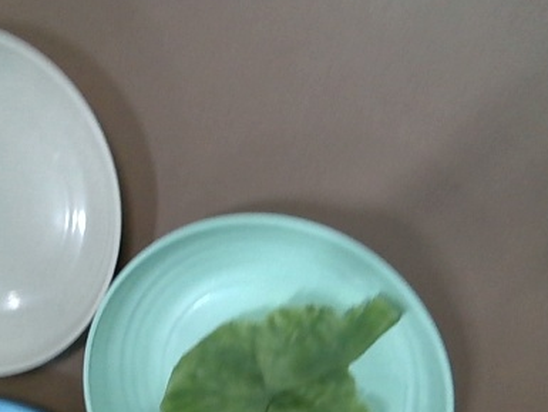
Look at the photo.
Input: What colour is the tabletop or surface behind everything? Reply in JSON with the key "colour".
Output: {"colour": "brown"}
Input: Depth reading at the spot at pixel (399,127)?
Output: ~28.7 centimetres
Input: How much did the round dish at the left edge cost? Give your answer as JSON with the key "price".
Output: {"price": "can't tell from the photo"}
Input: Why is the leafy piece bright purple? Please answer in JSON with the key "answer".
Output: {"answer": "It isn't purple; the leafy piece is green."}
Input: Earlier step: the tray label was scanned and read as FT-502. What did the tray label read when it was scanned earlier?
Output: It read FT-502.
